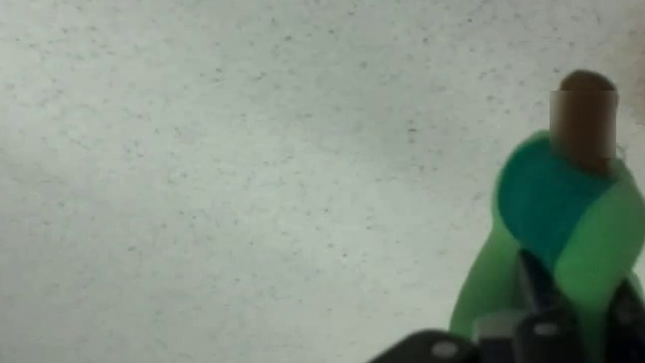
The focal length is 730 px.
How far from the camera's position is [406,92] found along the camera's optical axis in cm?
29.8

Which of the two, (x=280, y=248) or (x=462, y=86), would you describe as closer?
(x=462, y=86)

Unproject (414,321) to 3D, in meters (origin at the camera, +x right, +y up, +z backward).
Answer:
(0.051, -0.077, -0.396)

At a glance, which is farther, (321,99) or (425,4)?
(321,99)

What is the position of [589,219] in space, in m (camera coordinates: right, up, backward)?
(0.054, -0.008, -0.142)

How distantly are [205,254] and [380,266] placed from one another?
87 millimetres

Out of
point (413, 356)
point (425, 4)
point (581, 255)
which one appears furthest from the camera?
point (425, 4)

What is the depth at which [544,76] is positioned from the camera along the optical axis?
0.936ft

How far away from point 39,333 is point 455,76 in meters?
0.281

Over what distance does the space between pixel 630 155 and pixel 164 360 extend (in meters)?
0.287

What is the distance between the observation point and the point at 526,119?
300mm

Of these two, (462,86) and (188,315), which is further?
(188,315)

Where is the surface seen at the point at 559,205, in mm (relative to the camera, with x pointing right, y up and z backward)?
(50, -5, -148)

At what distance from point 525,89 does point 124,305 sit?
0.244m

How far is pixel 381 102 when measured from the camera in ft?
0.993

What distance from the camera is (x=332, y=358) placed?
42.5 centimetres

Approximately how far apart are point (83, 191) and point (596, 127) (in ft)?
0.863

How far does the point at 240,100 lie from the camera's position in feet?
1.016

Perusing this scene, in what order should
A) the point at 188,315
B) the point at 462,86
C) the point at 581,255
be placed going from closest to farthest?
the point at 581,255
the point at 462,86
the point at 188,315

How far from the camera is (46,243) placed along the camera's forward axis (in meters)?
0.378

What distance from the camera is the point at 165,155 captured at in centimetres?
33.3

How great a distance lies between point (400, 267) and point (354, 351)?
78 mm

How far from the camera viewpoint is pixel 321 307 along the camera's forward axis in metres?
0.395
